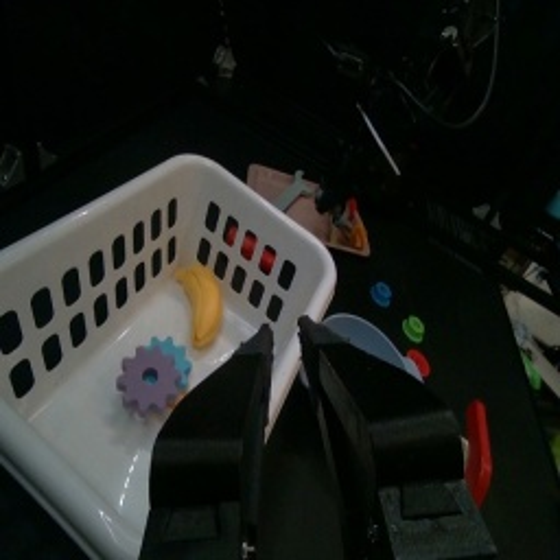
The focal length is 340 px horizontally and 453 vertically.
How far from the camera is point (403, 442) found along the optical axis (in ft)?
0.23

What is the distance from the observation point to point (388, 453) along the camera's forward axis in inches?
2.77

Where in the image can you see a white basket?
(99, 296)
